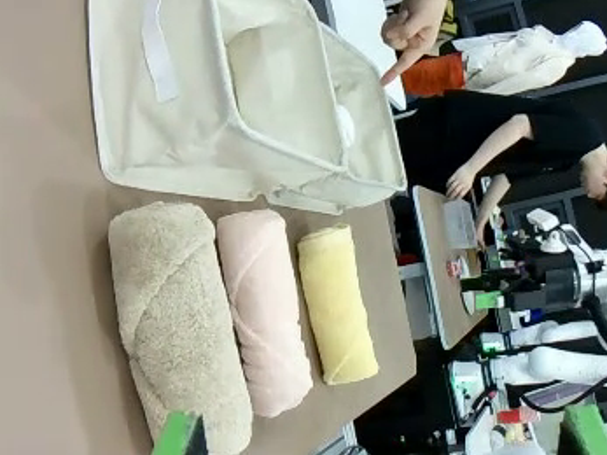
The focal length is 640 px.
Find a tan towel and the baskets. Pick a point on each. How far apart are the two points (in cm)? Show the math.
Tan towel: pixel (177, 326), depth ≈ 46.5 cm
Baskets: pixel (221, 81), depth ≈ 47.4 cm
Gap across the image ≈ 19.1 cm
Depth gap = 47.4 - 46.5 = 0.9 cm
Total distance = √(gap across the image² + depth gap²) = √(19.1² + 0.9²) = 19.1 cm
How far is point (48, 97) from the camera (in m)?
0.455
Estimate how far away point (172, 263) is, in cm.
46.6
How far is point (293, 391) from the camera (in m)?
0.639
